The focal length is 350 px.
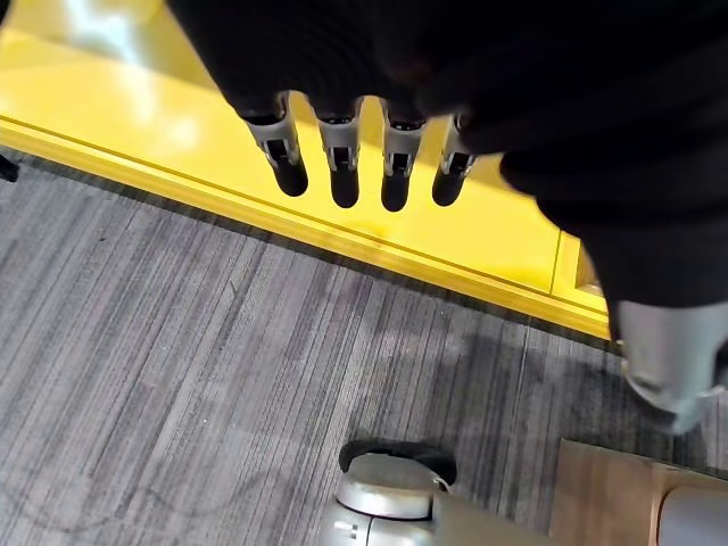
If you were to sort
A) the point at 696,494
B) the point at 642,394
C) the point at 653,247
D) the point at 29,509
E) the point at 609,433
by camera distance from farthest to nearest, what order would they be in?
the point at 609,433 > the point at 29,509 > the point at 696,494 > the point at 642,394 > the point at 653,247

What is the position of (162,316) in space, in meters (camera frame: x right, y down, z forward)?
(-0.370, 0.040, 0.628)

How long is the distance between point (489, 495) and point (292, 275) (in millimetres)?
529

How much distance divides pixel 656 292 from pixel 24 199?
36.34 inches

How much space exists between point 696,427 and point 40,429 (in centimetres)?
119.0

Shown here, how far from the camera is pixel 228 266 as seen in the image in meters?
0.659

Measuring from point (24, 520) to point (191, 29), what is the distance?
2.633 feet

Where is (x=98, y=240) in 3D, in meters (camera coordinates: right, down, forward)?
(-0.498, -0.098, 0.648)

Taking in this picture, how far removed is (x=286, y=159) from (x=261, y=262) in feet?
1.849

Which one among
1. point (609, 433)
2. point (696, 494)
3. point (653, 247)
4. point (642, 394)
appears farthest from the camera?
point (609, 433)

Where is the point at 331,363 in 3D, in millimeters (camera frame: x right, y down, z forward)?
(-73, 126, 645)

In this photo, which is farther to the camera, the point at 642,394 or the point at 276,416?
the point at 276,416

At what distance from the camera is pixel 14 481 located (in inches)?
21.64

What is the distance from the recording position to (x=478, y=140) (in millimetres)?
68

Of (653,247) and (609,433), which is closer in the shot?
(653,247)

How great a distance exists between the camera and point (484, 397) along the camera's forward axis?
66.2cm

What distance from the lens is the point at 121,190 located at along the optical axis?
0.676 metres

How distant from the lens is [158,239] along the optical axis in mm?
661

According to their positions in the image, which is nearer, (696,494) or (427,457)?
(696,494)

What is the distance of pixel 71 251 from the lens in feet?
2.093

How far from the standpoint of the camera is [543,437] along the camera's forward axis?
2.156ft

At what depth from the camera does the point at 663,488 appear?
1.453ft

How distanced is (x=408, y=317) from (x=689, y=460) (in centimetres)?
60.9
